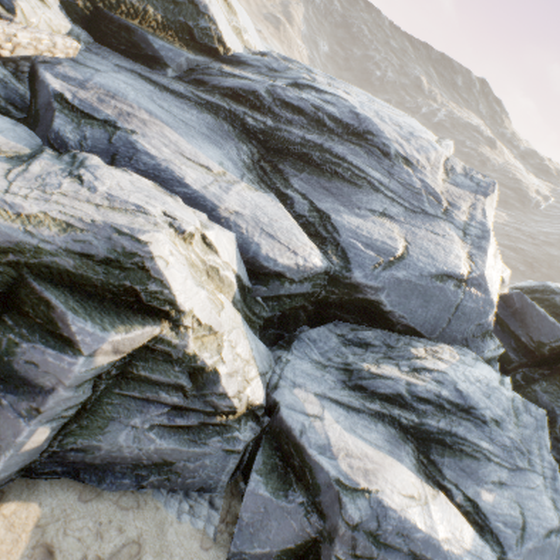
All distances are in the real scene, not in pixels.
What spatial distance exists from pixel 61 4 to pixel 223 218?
11.1 metres

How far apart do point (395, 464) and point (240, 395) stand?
311 cm

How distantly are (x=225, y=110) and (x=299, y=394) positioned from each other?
376 inches

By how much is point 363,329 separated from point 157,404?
581 centimetres

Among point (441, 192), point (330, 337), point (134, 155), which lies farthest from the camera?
point (441, 192)

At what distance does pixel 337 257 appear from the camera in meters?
11.2

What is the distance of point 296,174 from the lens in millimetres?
13770

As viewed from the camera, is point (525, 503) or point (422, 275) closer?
point (525, 503)

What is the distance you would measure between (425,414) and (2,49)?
1348 centimetres

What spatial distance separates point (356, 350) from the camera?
11.2 meters

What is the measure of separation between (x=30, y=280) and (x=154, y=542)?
14.1 ft

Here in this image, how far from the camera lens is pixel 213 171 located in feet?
38.1

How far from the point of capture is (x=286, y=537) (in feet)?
25.9

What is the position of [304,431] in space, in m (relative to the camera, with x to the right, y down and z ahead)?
(0.51, 2.62, 8.59)

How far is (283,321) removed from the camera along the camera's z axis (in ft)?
38.8

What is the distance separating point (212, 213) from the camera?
1002 cm

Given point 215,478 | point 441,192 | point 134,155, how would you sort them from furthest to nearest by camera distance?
1. point 441,192
2. point 134,155
3. point 215,478

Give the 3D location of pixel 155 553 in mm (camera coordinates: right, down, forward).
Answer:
(-1725, 3893, 7616)

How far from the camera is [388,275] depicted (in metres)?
11.2

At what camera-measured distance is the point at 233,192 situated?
36.8 ft

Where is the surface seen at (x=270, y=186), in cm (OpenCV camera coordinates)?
(-23, -279, 1325)

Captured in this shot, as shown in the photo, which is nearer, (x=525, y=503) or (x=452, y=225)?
(x=525, y=503)

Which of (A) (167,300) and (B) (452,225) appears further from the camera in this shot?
(B) (452,225)
